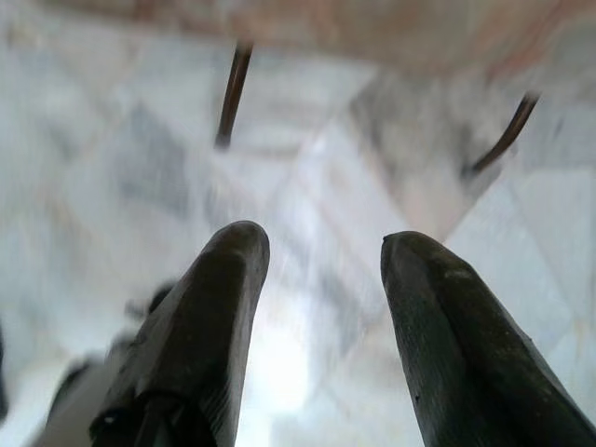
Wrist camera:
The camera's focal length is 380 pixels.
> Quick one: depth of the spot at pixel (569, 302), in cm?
It's 80.5 centimeters away.
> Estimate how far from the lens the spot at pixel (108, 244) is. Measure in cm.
Its depth is about 60.5 centimeters.
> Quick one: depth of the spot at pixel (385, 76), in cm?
Approximately 71.7 centimeters.
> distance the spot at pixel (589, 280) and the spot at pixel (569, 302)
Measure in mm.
Looks like 69 millimeters.
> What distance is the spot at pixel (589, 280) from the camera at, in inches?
Depth: 32.2 inches.
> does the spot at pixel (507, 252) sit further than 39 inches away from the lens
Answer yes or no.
no
